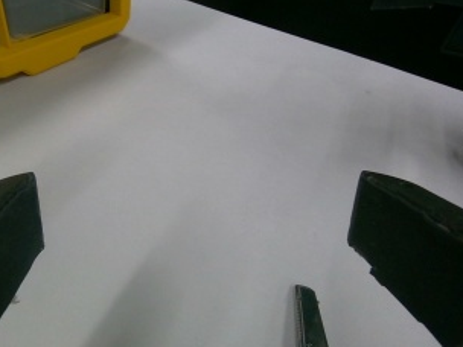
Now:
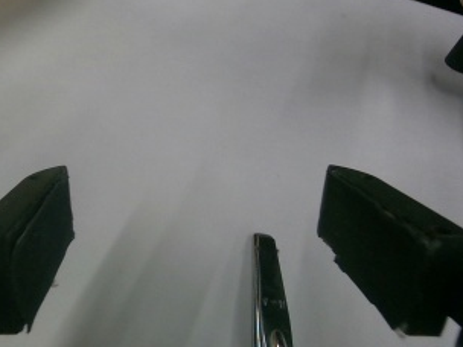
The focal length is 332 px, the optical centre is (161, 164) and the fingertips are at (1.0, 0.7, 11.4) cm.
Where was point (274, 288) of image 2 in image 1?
[317, 336]
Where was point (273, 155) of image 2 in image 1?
[309, 215]
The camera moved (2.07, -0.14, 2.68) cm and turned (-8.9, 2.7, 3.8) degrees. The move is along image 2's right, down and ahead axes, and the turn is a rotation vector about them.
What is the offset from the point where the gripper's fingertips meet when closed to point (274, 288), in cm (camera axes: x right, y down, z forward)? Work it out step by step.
Match in image 1: (317, 336)
Lens distortion: small, but there's too little parallax to triangulate reliably
Depth ≈ 13.0 cm
Right of the camera = (x − centre x) × depth ÷ focal length = (274 − 161) × 13.0 ÷ 332 = 4.4 cm
Down from the camera = (y − centre y) × depth ÷ focal length = (288 − 164) × 13.0 ÷ 332 = 4.9 cm
Offset = (right, down, depth) − fingertips = (4.4, 4.9, 13.0) − (1.0, 0.7, 11.4) = (3.4, 4.2, 1.6) cm
Between the fingers? no
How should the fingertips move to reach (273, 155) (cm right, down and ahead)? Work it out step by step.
Match in image 1: (309, 215)
Lens distortion: small
Corrected for the turn = (309, 215) rotated by (8.9, -2.7, -3.8) degrees = (291, 153)
Shift in x = 291 − 273 = 18 px
Pixels from centre = 291 − 161 = 130 px
Depth = (focal length × move right − pixels from centre × move ahead) ÷ shift = (332 × 2.07 − 130 × 2.68) ÷ 18 = (687.24 − 348.4) ÷ 18 = 338.84 ÷ 18 = 18.8 cm
Right of the camera = (x − centre x) × depth ÷ focal length = (273 − 161) × 18.8 ÷ 332 = 6.3 cm
Down from the camera = (y − centre y) × depth ÷ focal length = (155 − 164) × 18.8 ÷ 332 = -0.5 cm
Offset = (right, down, depth) − fingertips = (6.3, -0.5, 18.8) − (1.0, 0.7, 11.4) = (5.3, -1.2, 7.4) cm
Between the fingers? no
